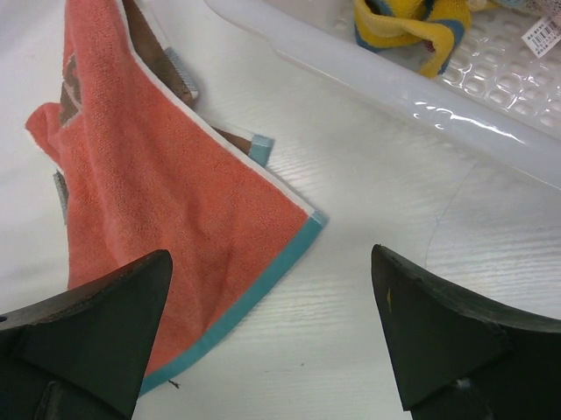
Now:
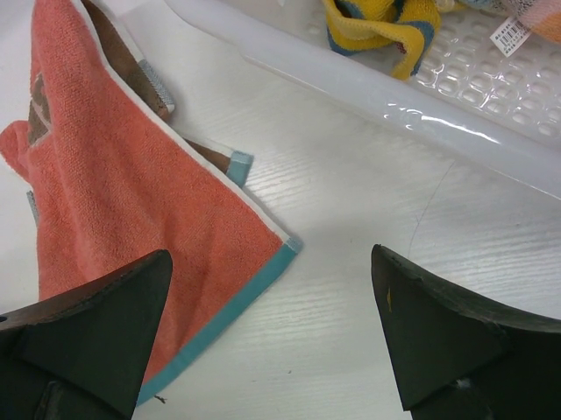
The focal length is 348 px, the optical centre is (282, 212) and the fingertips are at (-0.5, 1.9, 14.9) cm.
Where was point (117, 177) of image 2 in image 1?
[142, 157]
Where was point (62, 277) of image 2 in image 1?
[92, 255]
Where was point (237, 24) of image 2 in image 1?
[268, 18]
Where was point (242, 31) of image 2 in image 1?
[273, 26]
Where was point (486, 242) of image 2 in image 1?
[506, 245]
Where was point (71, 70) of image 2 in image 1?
[103, 51]
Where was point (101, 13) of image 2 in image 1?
[131, 0]
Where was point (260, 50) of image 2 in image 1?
[291, 44]
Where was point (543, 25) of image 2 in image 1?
out of view
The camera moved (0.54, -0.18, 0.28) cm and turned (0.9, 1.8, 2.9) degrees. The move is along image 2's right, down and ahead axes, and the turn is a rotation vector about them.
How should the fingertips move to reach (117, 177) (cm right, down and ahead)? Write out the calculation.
Match in image 1: (142, 157)
Lens distortion: small
With the camera's turn undone = (142, 157) rotated by (-0.9, -1.8, -2.9) degrees = (127, 169)
Shift in x = 127 − 117 = 10 px
Pixels from centre = 127 − 282 = -155 px
Depth = (focal length × move right − pixels from centre × move ahead) ÷ shift = (348 × 0.54 − (-155) × 0.28) ÷ 10 = (187.92 − (-43.4)) ÷ 10 = 231.32 ÷ 10 = 23.1 cm
Right of the camera ≈ -11.1 cm
Down from the camera ≈ -2.4 cm
Offset = (right, down, depth) − fingertips = (-11.1, -2.4, 23.1) − (-0.5, 1.9, 14.9) = (-10.6, -4.3, 8.2) cm
Would closing now pinch that exact spot? no
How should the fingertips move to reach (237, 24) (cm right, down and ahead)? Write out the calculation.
Match in image 1: (268, 18)
Lens distortion: small, but the point shifts too little to triangulate reliably
Depth by eye ≈ 14.4 cm
Right of the camera = (x − centre x) × depth ÷ focal length = (237 − 282) × 14.4 ÷ 348 = -1.9 cm
Down from the camera = (y − centre y) × depth ÷ focal length = (24 − 212) × 14.4 ÷ 348 = -7.8 cm
Offset = (right, down, depth) − fingertips = (-1.9, -7.8, 14.4) − (-0.5, 1.9, 14.9) = (-1.4, -9.7, -0.5) cm
Would closing now pinch that exact spot? no
